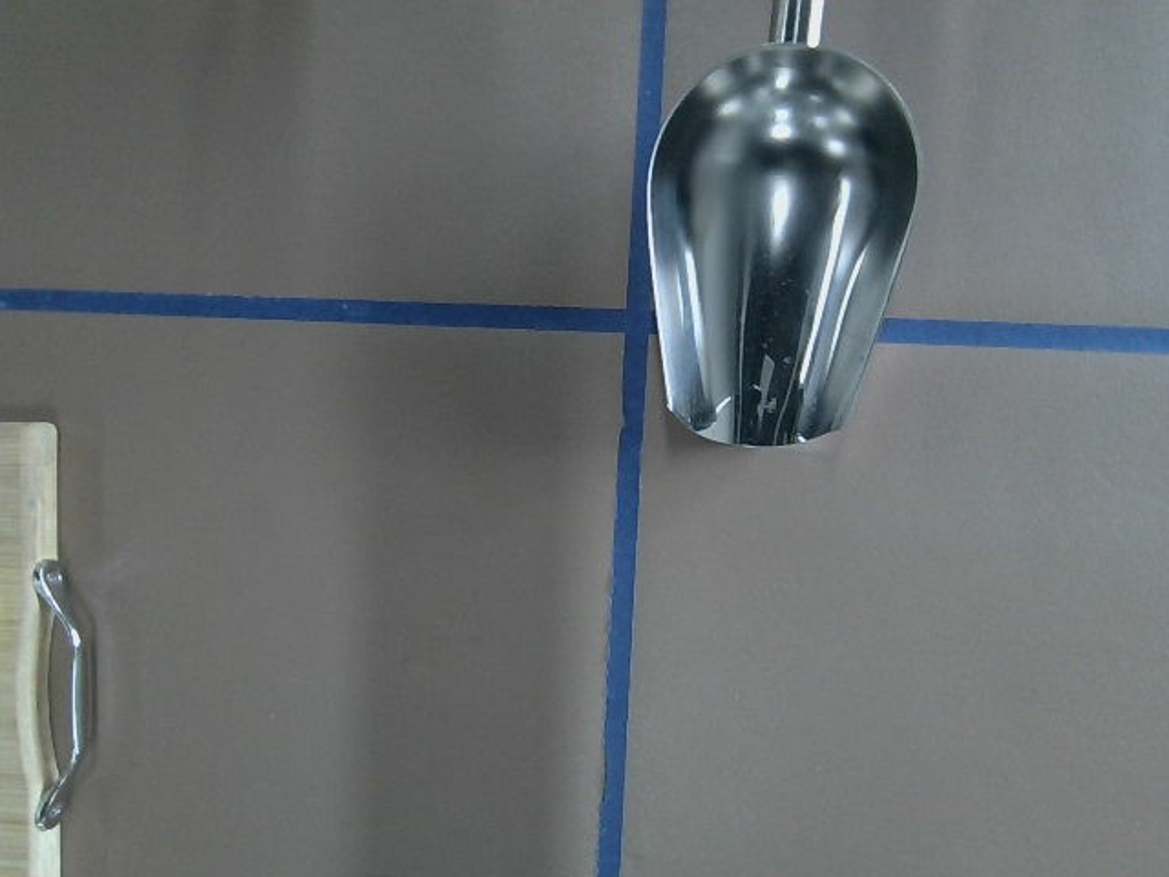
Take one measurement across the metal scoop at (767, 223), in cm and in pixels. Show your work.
True size: about 9.5 cm
Endpoints: (647, 223), (910, 223)
Apparent size = 910 - 647 = 263 px
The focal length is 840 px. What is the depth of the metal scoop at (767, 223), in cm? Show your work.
Distance = focal length * true size / apparent size = 840 * 9.5 / 263 = 30.3 cm
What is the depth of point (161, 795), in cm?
38.0
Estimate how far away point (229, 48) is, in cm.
37.0
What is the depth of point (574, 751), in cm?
36.1
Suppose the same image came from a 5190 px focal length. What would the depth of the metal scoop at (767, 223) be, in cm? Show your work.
Distance = focal length * true size / apparent size = 5190 * 9.5 / 263 = 187.5 cm
